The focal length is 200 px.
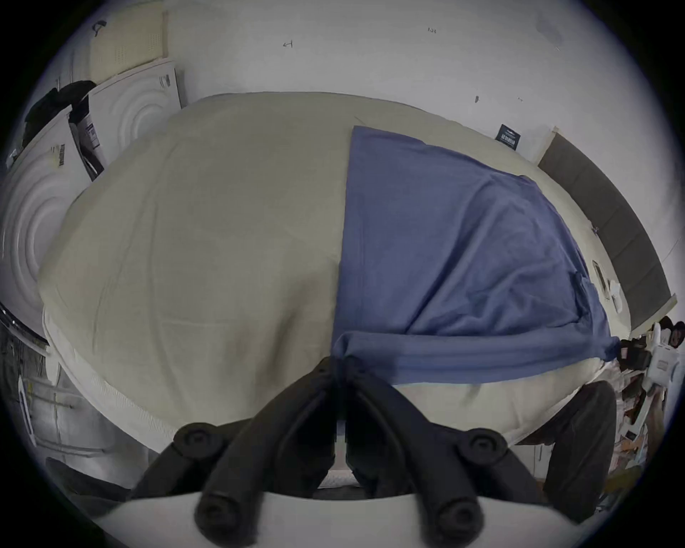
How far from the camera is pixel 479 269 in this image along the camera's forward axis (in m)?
0.20

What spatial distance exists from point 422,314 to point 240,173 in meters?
0.29

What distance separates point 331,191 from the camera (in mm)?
231

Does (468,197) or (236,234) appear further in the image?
(468,197)

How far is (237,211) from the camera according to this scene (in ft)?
0.66

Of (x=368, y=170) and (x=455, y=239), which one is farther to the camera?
(x=368, y=170)

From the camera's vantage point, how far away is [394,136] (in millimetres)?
330

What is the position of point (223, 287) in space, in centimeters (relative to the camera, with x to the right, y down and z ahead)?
(-10.6, 1.1, 16.0)

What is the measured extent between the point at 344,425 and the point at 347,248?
0.15 metres

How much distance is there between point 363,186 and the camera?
0.24 m

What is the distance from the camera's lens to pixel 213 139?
1.001 feet

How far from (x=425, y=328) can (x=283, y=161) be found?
28.5 cm

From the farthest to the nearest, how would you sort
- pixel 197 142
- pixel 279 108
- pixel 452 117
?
1. pixel 452 117
2. pixel 279 108
3. pixel 197 142

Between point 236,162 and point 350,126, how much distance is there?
265 millimetres

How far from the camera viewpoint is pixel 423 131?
44.8 centimetres

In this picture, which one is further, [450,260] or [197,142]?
[197,142]

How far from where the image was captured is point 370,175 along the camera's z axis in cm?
25.7

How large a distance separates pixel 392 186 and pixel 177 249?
0.27 m

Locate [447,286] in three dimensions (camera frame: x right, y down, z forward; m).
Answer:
(0.102, 0.011, 0.181)

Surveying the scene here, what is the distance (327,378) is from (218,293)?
12.7cm

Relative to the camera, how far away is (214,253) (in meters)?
0.17

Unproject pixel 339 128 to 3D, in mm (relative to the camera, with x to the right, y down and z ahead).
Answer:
(-7, -308, 354)

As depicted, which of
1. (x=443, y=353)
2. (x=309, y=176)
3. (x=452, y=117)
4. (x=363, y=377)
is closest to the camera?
(x=363, y=377)
